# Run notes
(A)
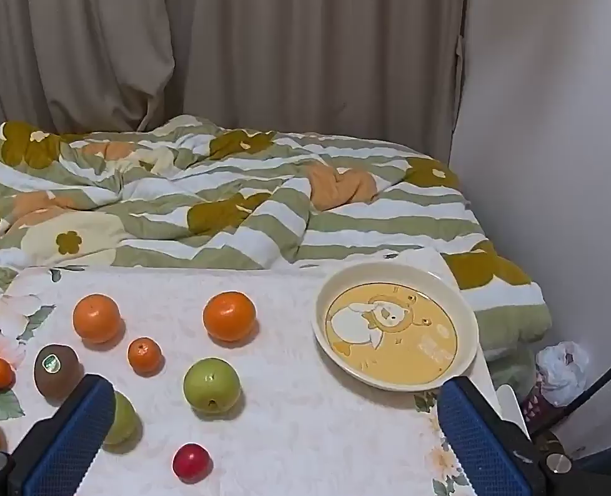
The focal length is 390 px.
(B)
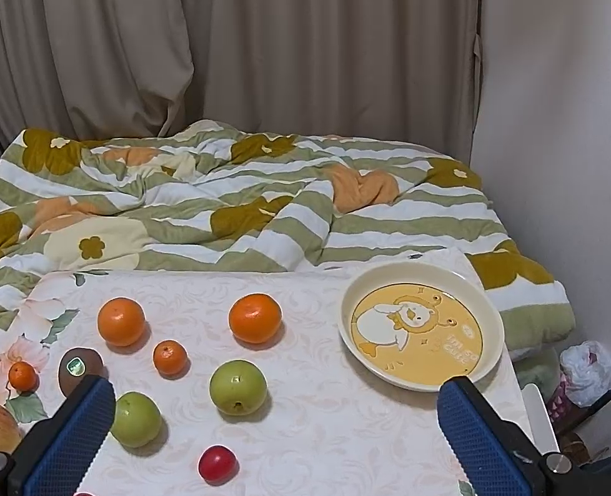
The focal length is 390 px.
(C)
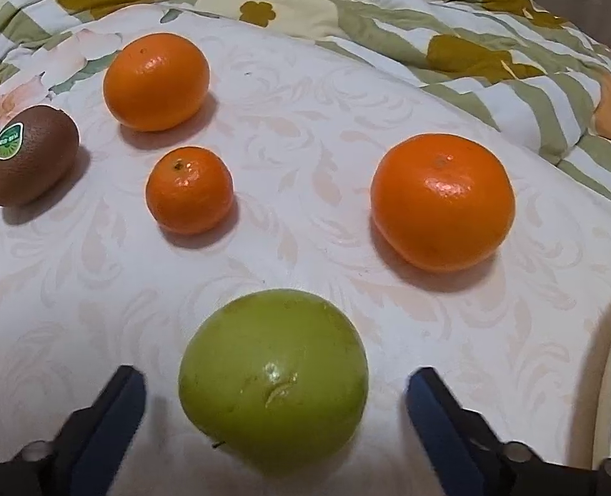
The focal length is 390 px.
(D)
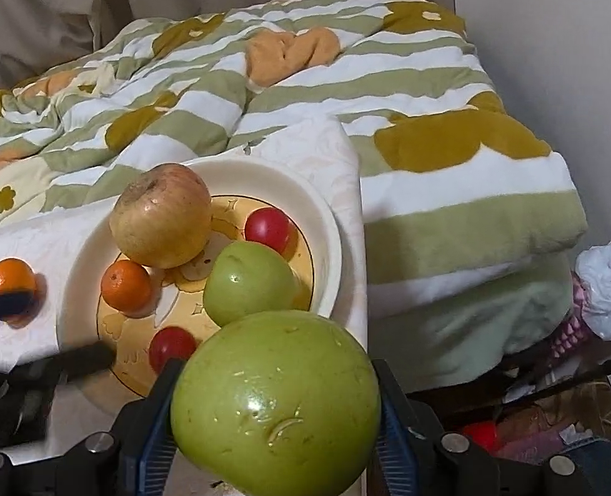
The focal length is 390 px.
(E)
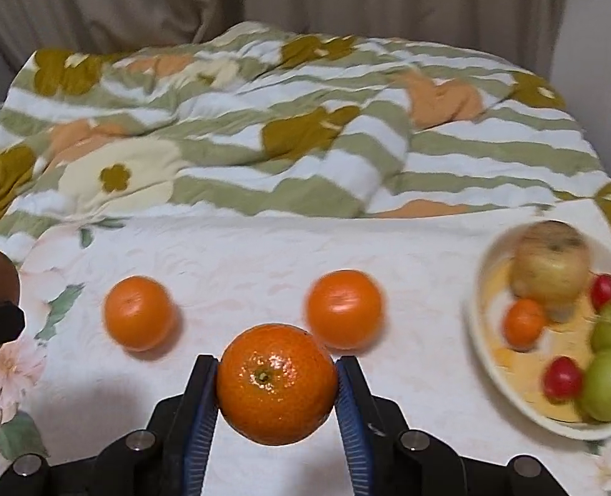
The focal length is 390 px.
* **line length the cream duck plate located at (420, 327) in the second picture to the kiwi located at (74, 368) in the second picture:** 39.4 centimetres.
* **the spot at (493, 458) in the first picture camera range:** 7.4 centimetres.
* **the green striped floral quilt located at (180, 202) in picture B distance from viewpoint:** 99.2 centimetres.
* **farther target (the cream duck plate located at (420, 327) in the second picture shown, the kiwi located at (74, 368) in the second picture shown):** The cream duck plate.
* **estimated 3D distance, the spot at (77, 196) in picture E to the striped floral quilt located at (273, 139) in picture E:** 41.2 centimetres.
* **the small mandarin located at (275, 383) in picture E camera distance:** 10.1 centimetres.
